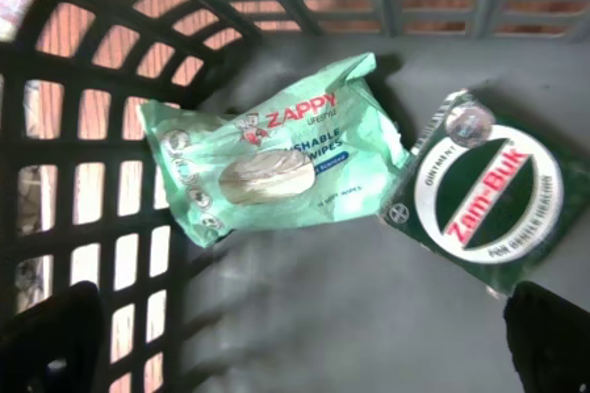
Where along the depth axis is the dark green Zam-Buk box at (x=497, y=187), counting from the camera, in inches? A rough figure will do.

7 inches.

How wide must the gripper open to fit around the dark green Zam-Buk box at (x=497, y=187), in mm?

67 millimetres.

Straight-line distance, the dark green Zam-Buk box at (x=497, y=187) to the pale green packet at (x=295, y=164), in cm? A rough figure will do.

8 centimetres.

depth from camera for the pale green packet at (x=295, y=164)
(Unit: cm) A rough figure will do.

19 centimetres.

